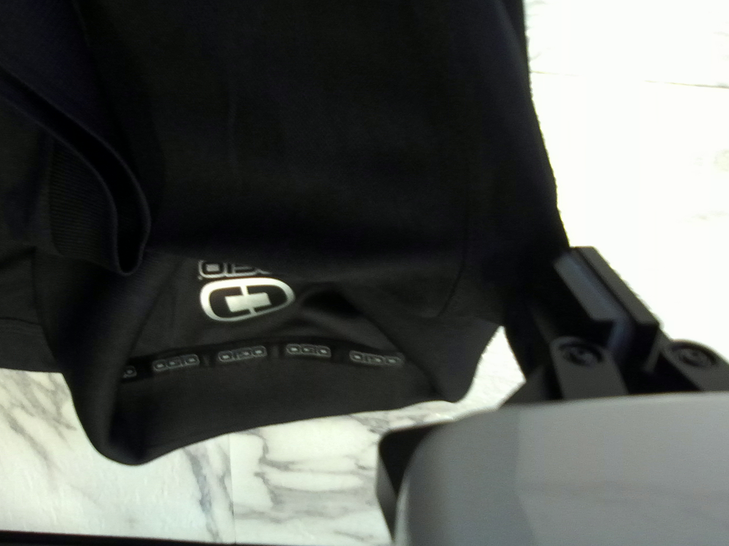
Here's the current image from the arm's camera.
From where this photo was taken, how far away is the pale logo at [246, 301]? Roughly 222 mm.
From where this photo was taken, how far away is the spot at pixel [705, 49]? Roughly 179 mm.
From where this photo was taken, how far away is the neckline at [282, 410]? Roughly 251 mm.
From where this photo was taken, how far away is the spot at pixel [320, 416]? Roughly 254 mm.
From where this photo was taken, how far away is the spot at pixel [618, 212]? Roughly 212 mm.
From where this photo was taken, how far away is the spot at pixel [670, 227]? Roughly 217 mm.
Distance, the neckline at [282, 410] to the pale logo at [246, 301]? About 60 mm apart.
